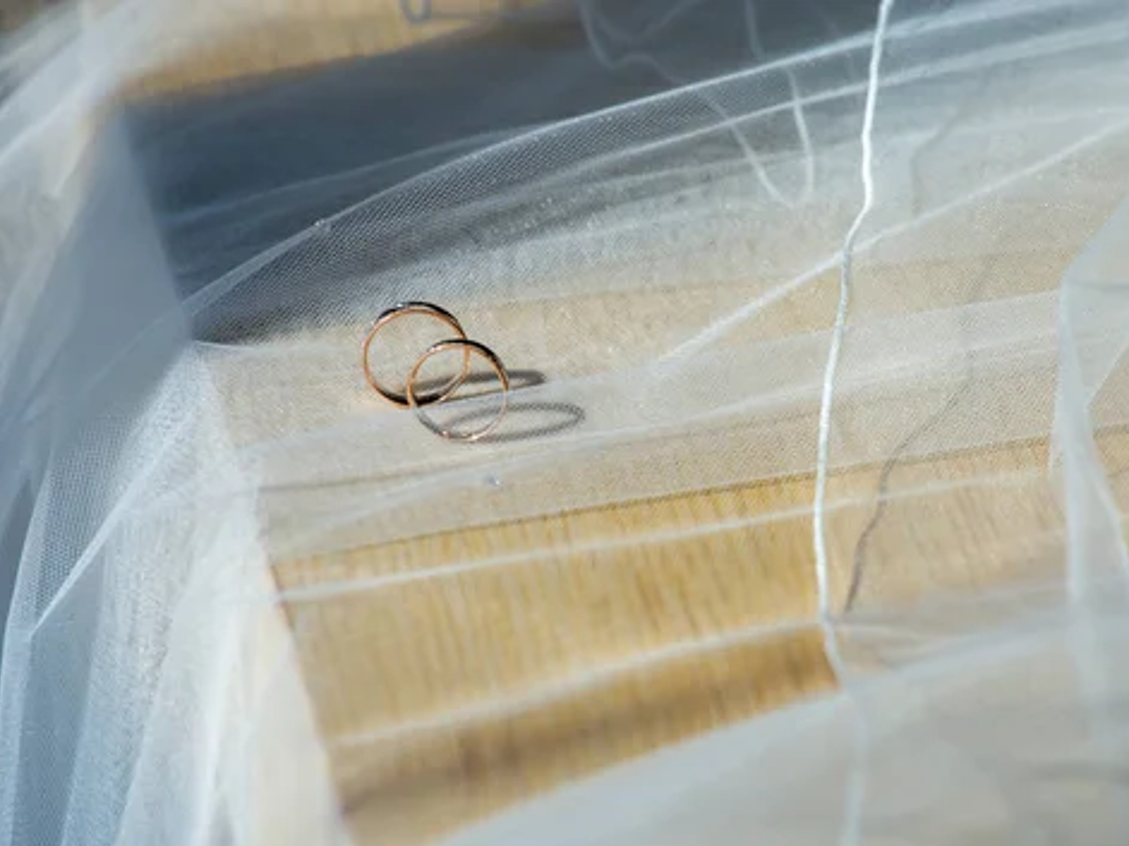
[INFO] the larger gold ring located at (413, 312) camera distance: 518 mm
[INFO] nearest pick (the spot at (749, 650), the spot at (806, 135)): the spot at (749, 650)
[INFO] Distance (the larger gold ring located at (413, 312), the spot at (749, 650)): 101 mm
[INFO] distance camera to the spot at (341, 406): 514 mm
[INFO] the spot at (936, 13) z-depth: 570 mm
